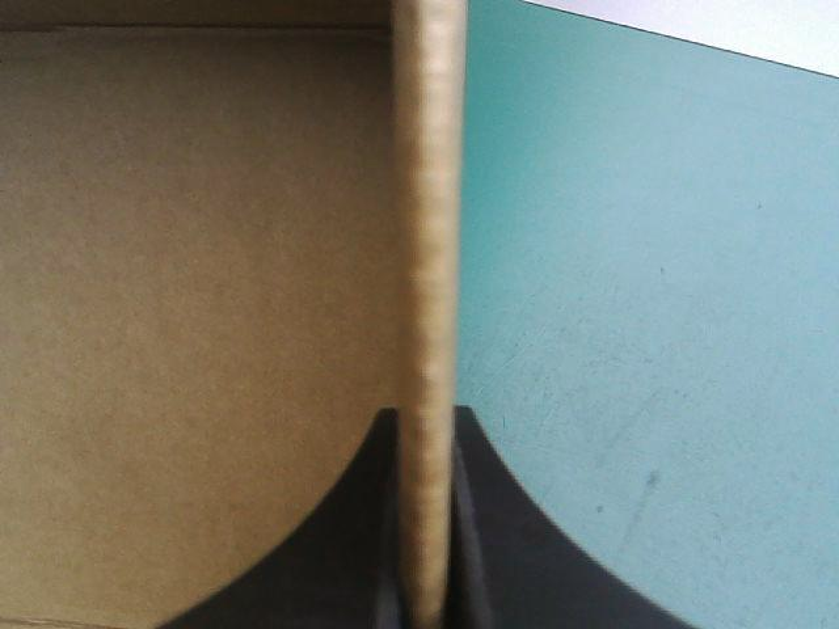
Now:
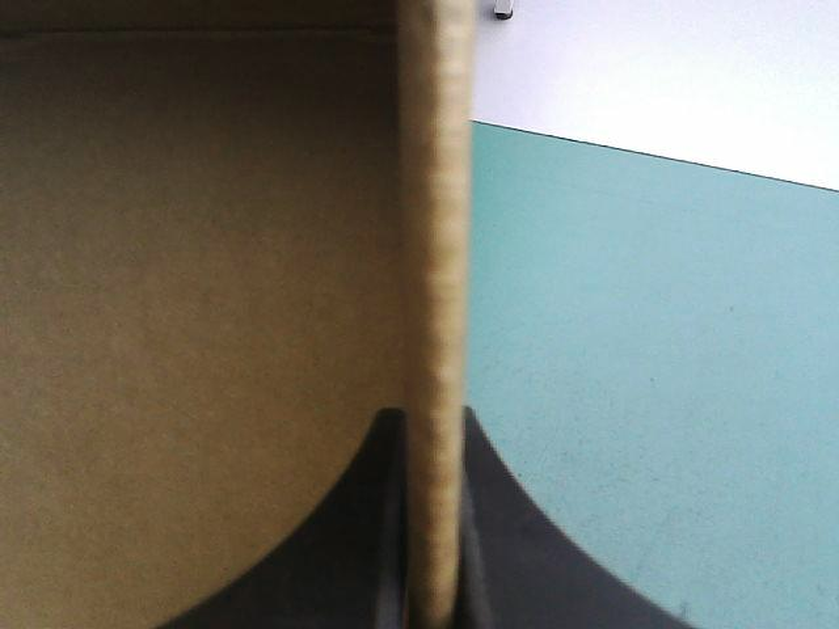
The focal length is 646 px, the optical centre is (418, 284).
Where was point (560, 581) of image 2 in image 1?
on the gripper
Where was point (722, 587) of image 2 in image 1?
[697, 462]
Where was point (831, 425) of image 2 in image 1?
out of view
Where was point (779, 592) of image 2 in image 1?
[753, 473]
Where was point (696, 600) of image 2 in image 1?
[668, 471]
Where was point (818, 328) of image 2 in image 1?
out of view
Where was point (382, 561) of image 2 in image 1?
on the gripper
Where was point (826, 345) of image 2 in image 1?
out of view
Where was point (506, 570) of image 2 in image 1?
on the gripper
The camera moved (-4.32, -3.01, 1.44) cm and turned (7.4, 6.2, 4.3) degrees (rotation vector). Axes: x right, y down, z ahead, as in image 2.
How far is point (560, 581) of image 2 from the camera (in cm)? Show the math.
Match in image 1: it moves with the camera, so can't triangulate
Depth ≈ 6.8 cm
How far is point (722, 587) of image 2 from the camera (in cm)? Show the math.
Match in image 1: (697, 462)
Lens distortion: small
With the camera's turn undone = (697, 462) rotated by (-7.4, -6.2, -4.3) degrees = (643, 527)
Shift in x = 643 − 722 = -79 px
Pixels from centre = 643 − 418 = 225 px
Depth = (focal length × move right − pixels from centre × move ahead) ÷ shift = (646 × (-4.32) − 225 × 1.44) ÷ (-79) = (-2790.72 − 324) ÷ (-79) = -3114.72 ÷ (-79) = 39.4 cm
